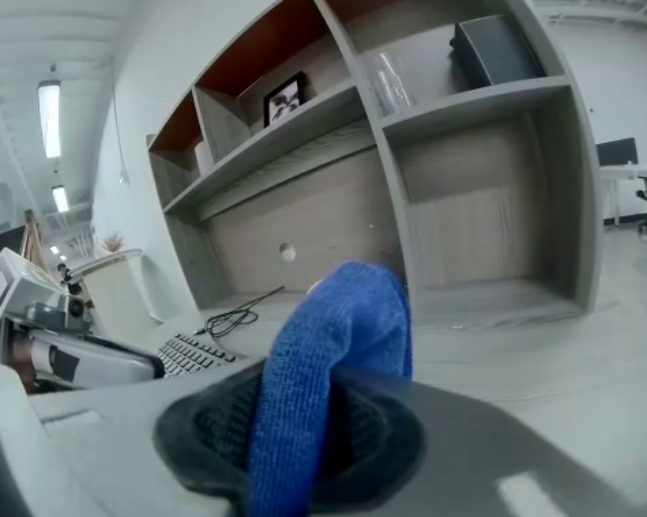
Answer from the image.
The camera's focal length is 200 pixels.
* **distance the spot at pixel (116, 148) to the blue cloth at pixel (328, 346):** 213 cm
* **farther one between the blue cloth at pixel (328, 346) and the spot at pixel (267, 233):** the spot at pixel (267, 233)
* **camera depth of the spot at pixel (116, 148):** 104 cm
* **estimated depth of the spot at pixel (222, 178):** 43 cm
* **the spot at pixel (184, 248) depth value:** 56 cm
* **the spot at pixel (165, 117) or the spot at pixel (437, 335) farther away:** the spot at pixel (165, 117)
* **the spot at pixel (333, 246) depth from viewpoint:** 46 cm
* **distance the spot at pixel (267, 233) to the spot at pixel (222, 178):** 18 cm
